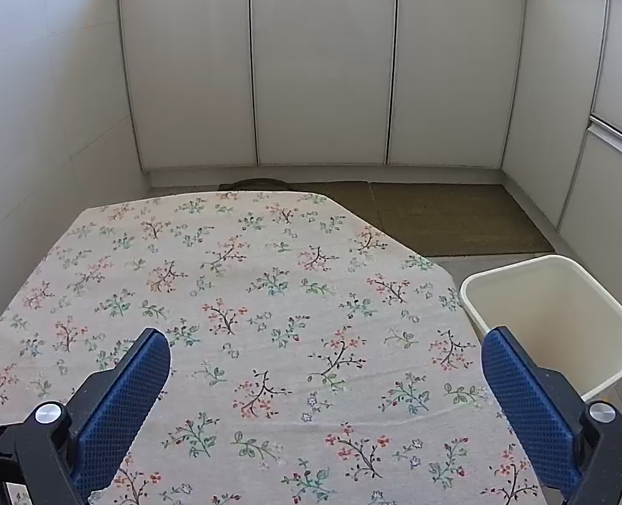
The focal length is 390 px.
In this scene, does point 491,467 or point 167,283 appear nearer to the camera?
point 491,467

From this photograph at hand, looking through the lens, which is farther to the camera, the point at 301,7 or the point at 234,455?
the point at 301,7

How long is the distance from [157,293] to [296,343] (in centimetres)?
19.4

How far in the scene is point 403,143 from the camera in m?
1.147

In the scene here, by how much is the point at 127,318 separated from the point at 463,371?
0.388 m

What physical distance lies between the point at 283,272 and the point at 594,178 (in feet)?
2.406

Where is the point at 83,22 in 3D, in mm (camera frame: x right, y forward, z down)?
(-587, 720, -566)

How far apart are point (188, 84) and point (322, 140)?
1.460 feet

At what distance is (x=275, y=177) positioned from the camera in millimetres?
1241

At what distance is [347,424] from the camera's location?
32.6 centimetres

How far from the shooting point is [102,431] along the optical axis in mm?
71

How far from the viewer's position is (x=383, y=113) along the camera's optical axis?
108.6 centimetres

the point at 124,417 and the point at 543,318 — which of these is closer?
the point at 124,417

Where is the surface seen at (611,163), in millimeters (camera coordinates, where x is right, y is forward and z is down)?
(645, 630, -181)

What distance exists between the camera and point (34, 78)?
1.949ft

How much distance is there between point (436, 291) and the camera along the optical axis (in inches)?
18.25

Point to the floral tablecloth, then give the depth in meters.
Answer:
[265,330], 0.420 meters

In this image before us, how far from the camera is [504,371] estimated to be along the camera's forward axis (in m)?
0.093
